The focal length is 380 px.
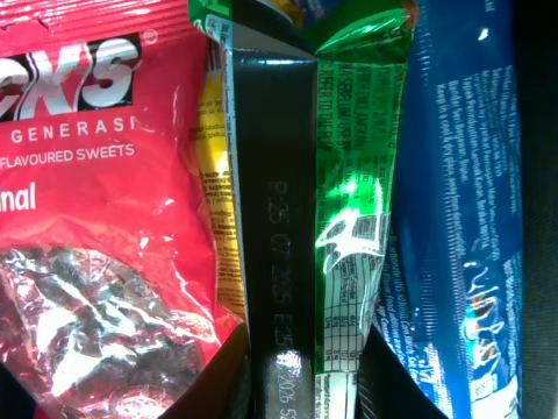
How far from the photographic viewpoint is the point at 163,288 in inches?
4.47

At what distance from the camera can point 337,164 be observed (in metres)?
0.063

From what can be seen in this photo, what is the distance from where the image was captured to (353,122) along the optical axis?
0.061m

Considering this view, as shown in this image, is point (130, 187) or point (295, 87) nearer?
point (295, 87)

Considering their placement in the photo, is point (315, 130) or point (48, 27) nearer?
point (315, 130)

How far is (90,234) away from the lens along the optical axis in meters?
0.112

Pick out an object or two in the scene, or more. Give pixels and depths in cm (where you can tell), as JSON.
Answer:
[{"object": "blue packet", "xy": [462, 233]}, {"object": "yellow packet", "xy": [222, 175]}, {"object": "green-and-black packet", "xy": [327, 221], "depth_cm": 6.6}]

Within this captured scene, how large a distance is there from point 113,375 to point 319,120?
11.0 centimetres

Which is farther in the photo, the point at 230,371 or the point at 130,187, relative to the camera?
the point at 130,187

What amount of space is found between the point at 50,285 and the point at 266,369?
0.259 feet

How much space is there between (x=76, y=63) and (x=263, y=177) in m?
0.073

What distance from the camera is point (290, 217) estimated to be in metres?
0.066

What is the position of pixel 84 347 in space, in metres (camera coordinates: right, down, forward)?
(-0.061, 0.043, 0.121)

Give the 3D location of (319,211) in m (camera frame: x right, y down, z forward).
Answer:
(0.007, 0.000, 0.065)

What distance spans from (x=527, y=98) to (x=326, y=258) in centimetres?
12.4

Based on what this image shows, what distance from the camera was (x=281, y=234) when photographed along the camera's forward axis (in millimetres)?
67

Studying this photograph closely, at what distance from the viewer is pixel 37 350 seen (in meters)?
0.124

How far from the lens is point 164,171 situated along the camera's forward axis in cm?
10.7
